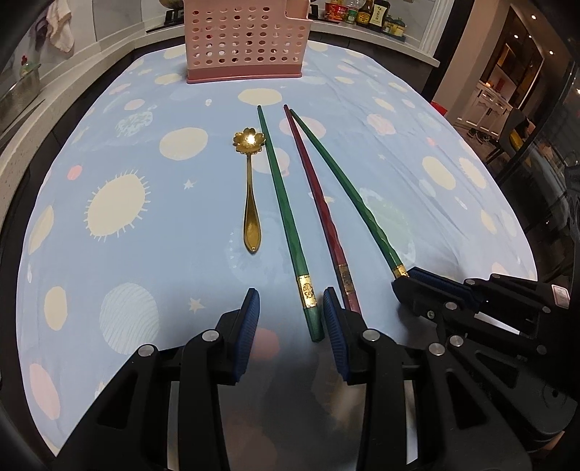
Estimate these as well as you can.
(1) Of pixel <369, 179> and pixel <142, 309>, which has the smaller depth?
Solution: Pixel <142, 309> is closest.
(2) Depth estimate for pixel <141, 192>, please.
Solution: The camera is 0.149 metres from pixel <141, 192>.
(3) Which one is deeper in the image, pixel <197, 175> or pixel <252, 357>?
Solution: Pixel <197, 175> is farther.
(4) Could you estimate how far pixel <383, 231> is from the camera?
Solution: Somewhere near 0.161 metres.
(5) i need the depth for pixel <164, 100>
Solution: 0.221 metres.
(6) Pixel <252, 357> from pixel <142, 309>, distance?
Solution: Somewhere around 0.073 metres.
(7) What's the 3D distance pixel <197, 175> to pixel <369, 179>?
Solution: They're about 0.148 metres apart.
